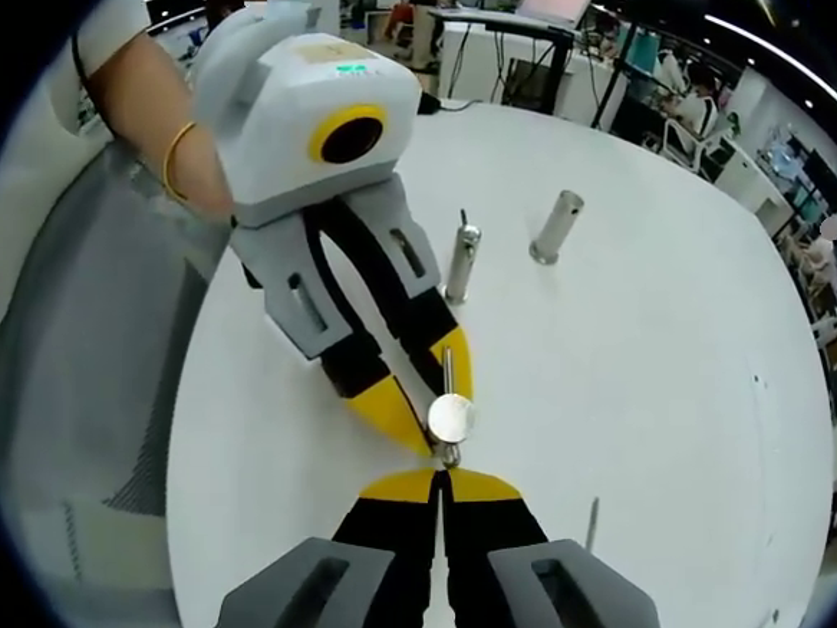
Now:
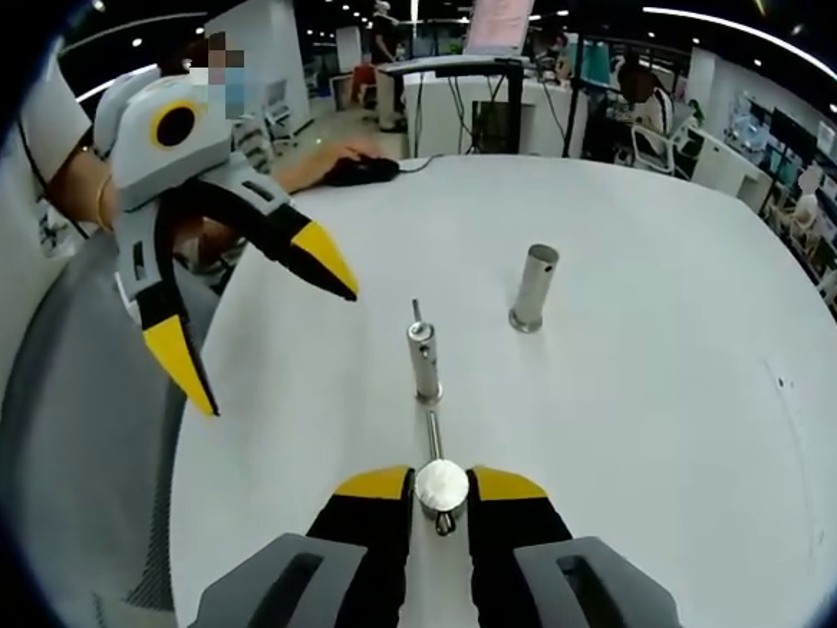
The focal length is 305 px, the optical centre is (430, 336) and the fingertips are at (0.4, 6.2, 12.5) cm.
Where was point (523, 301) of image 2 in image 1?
[546, 235]
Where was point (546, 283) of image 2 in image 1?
[569, 224]
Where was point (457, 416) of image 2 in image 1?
[475, 322]
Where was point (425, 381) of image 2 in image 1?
[456, 282]
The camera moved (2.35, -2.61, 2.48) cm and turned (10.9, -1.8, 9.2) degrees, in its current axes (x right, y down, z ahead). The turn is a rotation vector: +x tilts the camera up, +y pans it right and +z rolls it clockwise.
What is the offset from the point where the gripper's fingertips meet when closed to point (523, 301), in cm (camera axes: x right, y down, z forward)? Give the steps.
In image 1: (546, 235)
Lens distortion: too large to triangulate
Depth ≈ 20.1 cm
Right of the camera ≈ 6.3 cm
Down from the camera ≈ -2.4 cm
Offset = (right, down, depth) − fingertips = (6.3, -2.4, 20.1) − (0.4, 6.2, 12.5) = (5.9, -8.6, 7.6) cm
Is that point where the fingertips would close? no
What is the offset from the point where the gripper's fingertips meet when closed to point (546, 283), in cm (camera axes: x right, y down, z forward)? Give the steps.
In image 1: (569, 224)
Lens distortion: too large to triangulate
Depth ≈ 18.0 cm
Right of the camera ≈ 7.3 cm
Down from the camera ≈ -3.3 cm
Offset = (right, down, depth) − fingertips = (7.3, -3.3, 18.0) − (0.4, 6.2, 12.5) = (6.9, -9.5, 5.5) cm
Is that point where the fingertips would close? no
